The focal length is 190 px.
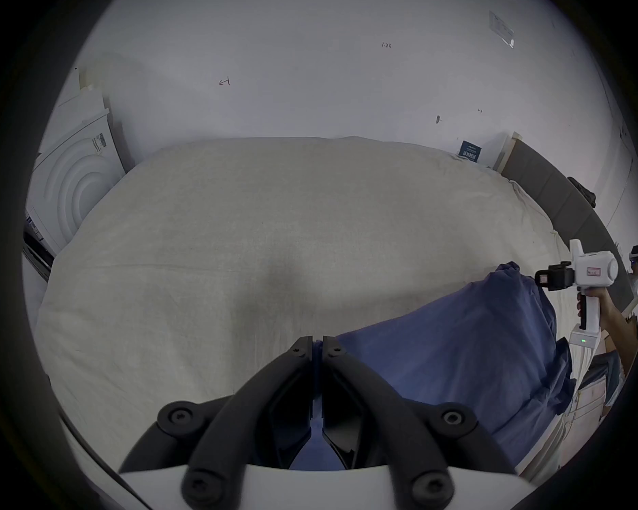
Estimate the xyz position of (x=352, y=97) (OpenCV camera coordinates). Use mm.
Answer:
(142, -663, 629)

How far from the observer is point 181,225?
1.019 ft

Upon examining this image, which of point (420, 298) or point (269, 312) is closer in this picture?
point (269, 312)

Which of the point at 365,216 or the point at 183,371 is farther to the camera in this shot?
the point at 365,216

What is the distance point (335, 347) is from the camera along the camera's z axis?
9.2cm

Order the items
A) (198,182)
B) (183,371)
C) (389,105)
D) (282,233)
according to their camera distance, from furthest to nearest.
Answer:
(389,105) > (198,182) > (282,233) > (183,371)

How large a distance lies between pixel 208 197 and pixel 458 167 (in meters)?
0.945

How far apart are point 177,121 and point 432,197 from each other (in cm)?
107.4

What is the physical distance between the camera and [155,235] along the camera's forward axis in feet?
0.939

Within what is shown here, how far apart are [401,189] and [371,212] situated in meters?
0.157

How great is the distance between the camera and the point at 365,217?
362 mm

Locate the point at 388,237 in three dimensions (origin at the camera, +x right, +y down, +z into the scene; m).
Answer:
(0.125, -0.031, 0.332)

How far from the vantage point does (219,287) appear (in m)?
0.242

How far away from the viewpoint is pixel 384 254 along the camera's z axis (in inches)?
12.07

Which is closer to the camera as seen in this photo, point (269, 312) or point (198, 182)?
point (269, 312)

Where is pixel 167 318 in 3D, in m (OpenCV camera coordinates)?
(-0.206, 0.088, 0.201)

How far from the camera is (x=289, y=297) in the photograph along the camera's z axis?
0.247 m

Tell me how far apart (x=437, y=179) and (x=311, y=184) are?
431 mm

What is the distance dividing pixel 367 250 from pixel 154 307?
34.5 cm

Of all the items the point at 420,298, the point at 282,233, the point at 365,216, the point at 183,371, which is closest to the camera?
the point at 183,371

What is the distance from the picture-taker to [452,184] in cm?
52.6

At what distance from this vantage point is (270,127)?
2.320ft

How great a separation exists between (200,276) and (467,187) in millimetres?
809
